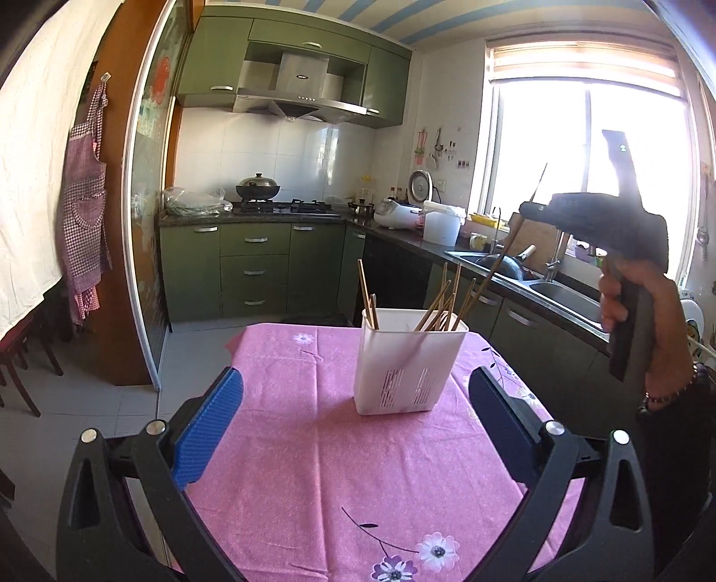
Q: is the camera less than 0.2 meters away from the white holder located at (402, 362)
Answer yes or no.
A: No.
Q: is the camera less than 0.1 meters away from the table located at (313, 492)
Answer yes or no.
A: No.
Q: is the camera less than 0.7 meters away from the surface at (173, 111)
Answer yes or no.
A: No.
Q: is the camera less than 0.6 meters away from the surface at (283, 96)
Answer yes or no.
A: No.
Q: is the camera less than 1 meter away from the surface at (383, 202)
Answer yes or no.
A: No.
